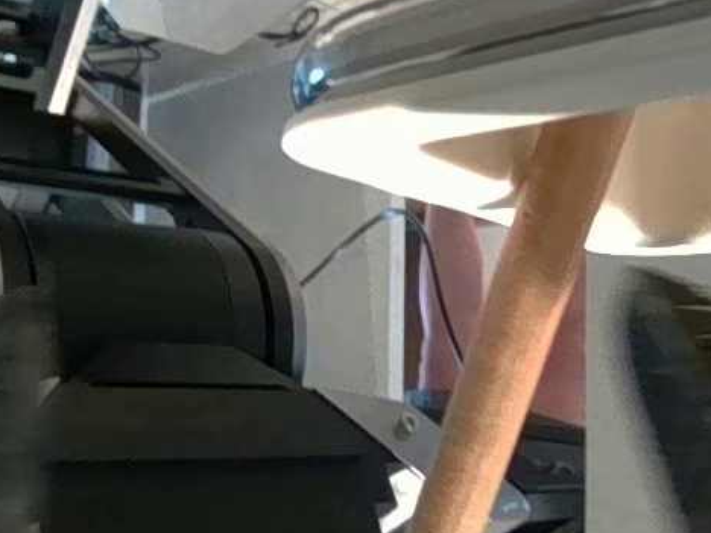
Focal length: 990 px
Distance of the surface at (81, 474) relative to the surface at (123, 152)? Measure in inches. 11.8 inches.
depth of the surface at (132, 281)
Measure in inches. 17.7 inches.
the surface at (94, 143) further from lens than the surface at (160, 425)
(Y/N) Y.
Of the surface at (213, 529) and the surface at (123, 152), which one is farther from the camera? The surface at (123, 152).
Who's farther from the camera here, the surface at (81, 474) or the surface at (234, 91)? The surface at (234, 91).
